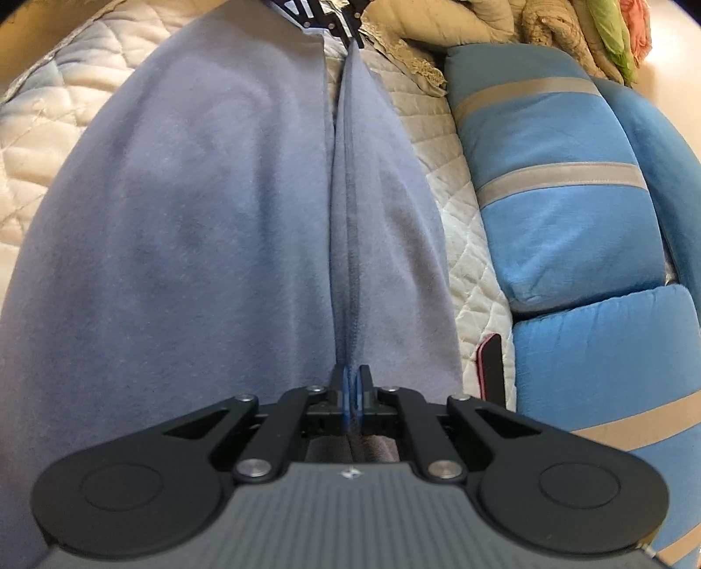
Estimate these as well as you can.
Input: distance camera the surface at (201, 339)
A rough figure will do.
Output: It's roughly 5 inches from the lens.
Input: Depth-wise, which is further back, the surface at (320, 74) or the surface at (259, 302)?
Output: The surface at (320, 74) sits farther back.
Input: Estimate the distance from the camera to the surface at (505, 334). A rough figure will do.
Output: Maybe 15 inches.
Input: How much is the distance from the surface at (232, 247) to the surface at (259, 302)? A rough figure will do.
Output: About 1 inch, straight-line.
